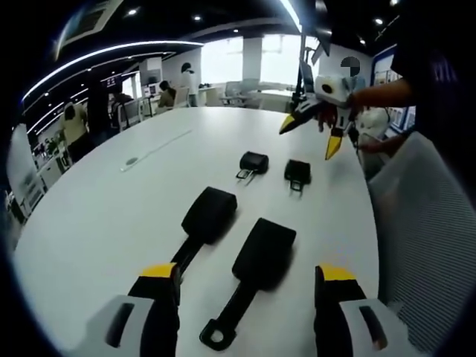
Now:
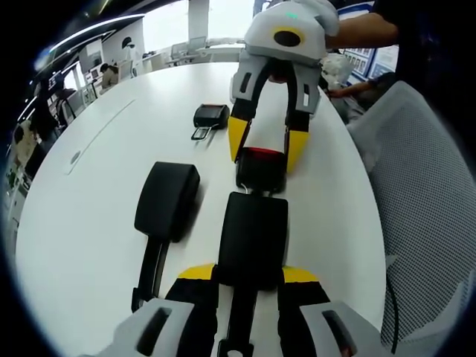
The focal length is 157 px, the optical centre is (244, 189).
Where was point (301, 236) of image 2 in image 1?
[304, 262]
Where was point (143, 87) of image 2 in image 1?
[198, 120]
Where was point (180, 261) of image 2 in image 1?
[203, 261]
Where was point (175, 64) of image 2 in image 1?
[228, 101]
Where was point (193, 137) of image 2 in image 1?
[237, 176]
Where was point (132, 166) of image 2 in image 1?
[185, 185]
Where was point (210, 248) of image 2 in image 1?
[232, 255]
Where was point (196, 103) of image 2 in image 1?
[243, 147]
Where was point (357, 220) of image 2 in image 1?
[357, 260]
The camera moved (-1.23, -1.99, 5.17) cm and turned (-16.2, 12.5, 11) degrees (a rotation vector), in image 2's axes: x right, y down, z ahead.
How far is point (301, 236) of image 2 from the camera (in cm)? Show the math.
Same point in image 1: (304, 262)
Lens distortion: too large to triangulate
Depth by eye ≈ 14.0 cm
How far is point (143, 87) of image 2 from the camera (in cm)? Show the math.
Same point in image 1: (198, 120)
Lens distortion: too large to triangulate
Depth by eye ≈ 38.3 cm
